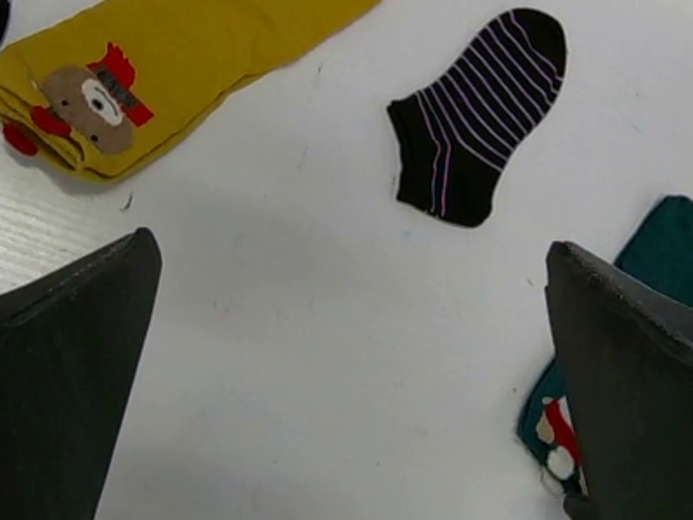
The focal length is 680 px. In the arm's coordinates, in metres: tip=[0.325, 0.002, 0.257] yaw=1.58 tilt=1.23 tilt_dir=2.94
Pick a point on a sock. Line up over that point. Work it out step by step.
Sock: pixel (461, 125)
Going straight down, the gripper lands at: (139, 321)
Error right in the image ≈ 0.202 m
Error up in the image ≈ 0.143 m
Image right, in the arm's axes = (cos(yaw), sin(yaw)) = (cos(1.58), sin(1.58)) = (-0.009, 1.000)
Image up, in the arm's axes = (-sin(yaw), cos(yaw)) = (-1.000, -0.009)
Move = error right × image right + error up × image up = 0.202 × (-0.009, 1.000) + 0.143 × (-1.000, -0.009) = (-0.145, 0.201) m
Goal = tip + move = (0.325, 0.002) + (-0.145, 0.201) = (0.180, 0.203) m
Length of the move = √((-0.145)² + 0.201²) = 0.248 m
Lined up already (within 0.02 m)? 0.248 ≥ 0.02, so no
